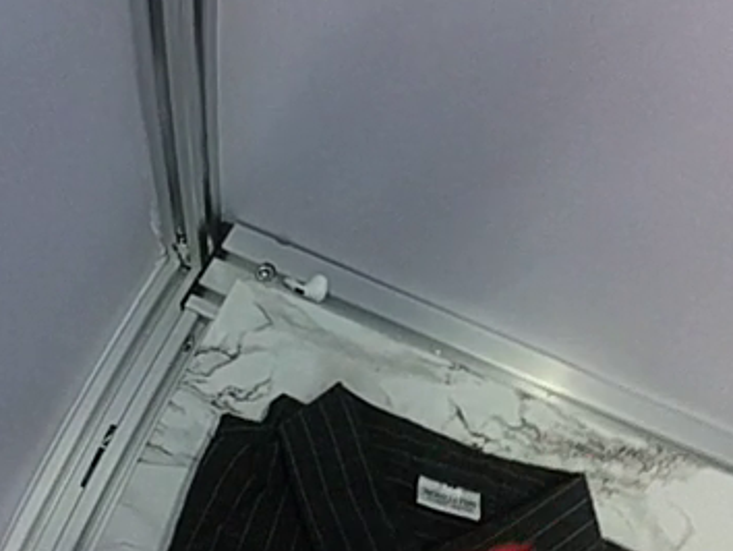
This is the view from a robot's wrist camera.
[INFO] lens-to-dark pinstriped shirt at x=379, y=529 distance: 309 mm.
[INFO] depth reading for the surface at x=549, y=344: 419 mm.
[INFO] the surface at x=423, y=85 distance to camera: 307 mm.
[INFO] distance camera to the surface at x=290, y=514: 315 mm.
